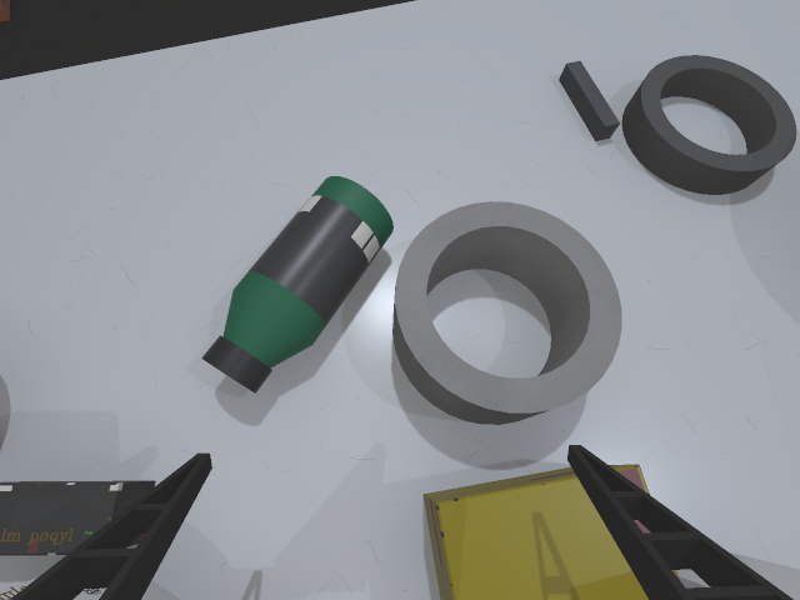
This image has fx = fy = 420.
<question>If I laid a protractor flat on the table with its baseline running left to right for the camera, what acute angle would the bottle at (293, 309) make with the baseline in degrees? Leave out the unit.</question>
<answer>59</answer>
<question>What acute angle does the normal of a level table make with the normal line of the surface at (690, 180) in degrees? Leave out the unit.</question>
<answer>90</answer>
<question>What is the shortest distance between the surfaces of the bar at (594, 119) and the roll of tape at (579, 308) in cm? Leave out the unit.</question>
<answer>11</answer>
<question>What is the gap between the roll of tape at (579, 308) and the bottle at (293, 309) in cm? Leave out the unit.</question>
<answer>2</answer>
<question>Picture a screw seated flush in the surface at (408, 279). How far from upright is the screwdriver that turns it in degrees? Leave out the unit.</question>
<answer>0</answer>
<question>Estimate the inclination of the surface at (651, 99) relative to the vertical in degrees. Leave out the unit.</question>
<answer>90</answer>
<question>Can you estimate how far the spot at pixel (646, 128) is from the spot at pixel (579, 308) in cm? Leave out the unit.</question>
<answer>16</answer>
